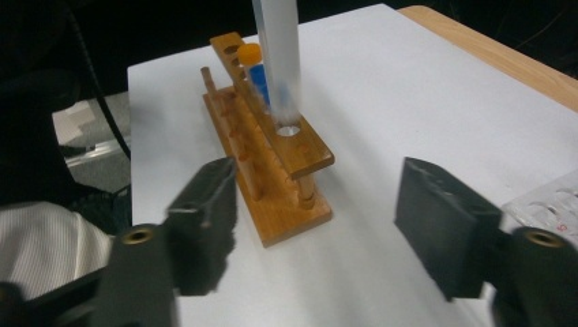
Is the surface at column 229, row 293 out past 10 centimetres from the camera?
Yes.
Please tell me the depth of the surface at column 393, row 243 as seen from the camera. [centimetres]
Around 25.5 centimetres.
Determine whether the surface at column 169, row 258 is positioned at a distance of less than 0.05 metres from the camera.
No.
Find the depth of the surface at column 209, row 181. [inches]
Around 3.4 inches.
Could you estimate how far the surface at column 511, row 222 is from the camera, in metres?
Around 0.189 metres.
